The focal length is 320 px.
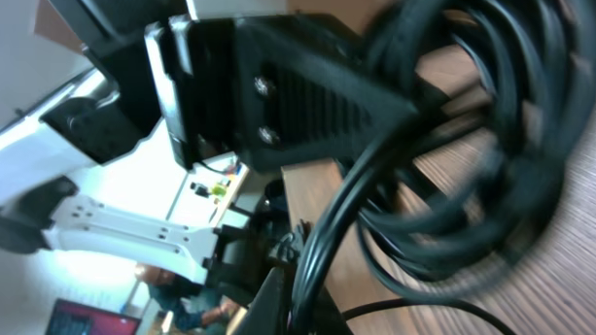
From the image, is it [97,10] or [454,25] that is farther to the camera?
[97,10]

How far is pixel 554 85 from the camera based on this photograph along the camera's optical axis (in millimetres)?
68

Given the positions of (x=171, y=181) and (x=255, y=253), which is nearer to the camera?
(x=255, y=253)

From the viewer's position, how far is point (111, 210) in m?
0.389

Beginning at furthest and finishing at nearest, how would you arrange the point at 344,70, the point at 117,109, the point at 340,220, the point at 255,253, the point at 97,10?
the point at 255,253 > the point at 117,109 > the point at 97,10 > the point at 344,70 > the point at 340,220

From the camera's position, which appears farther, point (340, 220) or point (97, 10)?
point (97, 10)

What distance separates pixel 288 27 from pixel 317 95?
0.031 m

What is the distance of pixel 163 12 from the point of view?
0.607ft

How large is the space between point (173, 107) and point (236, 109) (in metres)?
0.026

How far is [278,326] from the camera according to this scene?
6.1 centimetres

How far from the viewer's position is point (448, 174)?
0.334m

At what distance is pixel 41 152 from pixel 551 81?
34.3 cm

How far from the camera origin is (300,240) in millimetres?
541

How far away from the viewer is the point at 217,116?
0.136 metres

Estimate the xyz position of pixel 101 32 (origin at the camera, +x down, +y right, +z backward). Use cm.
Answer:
(-8.5, -12.3, -19.5)

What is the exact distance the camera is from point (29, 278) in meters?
2.552

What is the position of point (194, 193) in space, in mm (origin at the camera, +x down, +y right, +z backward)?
(211, -830, -2533)

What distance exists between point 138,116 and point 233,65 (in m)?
0.138

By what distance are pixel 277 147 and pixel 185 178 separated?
2567 millimetres

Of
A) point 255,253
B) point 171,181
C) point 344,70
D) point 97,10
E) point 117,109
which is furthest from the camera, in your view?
point 171,181

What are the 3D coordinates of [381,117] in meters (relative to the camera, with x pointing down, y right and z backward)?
(-0.016, 0.026, -0.100)

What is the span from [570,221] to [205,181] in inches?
98.98

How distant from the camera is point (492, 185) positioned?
0.269 feet
